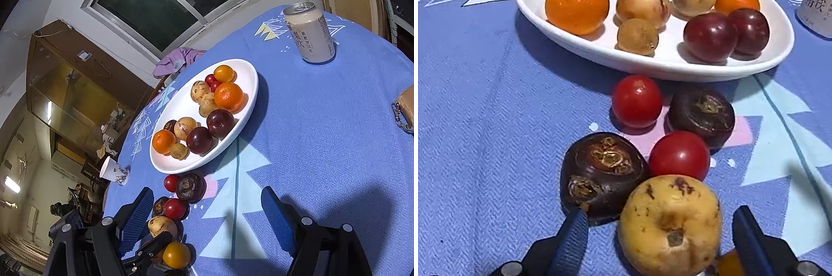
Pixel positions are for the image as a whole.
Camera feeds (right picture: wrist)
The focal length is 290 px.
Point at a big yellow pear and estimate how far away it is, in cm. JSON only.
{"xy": [668, 228], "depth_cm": 10.5}
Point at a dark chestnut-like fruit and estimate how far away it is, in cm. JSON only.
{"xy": [601, 176], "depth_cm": 12.7}
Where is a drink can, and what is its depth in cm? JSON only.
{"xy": [825, 3], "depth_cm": 29.6}
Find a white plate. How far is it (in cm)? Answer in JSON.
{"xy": [778, 52], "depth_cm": 21.4}
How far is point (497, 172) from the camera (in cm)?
13.8
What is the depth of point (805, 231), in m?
0.15
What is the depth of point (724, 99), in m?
0.18
